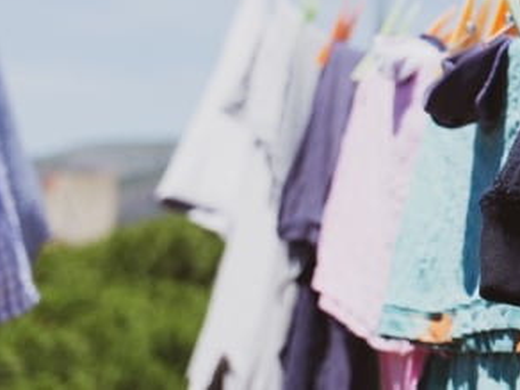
- At what distance from the camera does the point at x=431, y=246 appear?
(A) 3.05 metres
(B) 1.60 metres
(C) 0.84 metres
- B
- Camera-wise, the point at x=257, y=246 or the turquoise garment at x=453, y=228, which is closer?
(A) the turquoise garment at x=453, y=228
(B) the point at x=257, y=246
- A
- Please determine whether the black garment at x=471, y=86 is closer to the camera than the point at x=214, y=141.
(A) Yes
(B) No
- A
- camera to the point at x=209, y=175 distance pls
(A) 0.95 metres
(B) 2.06 metres
- B
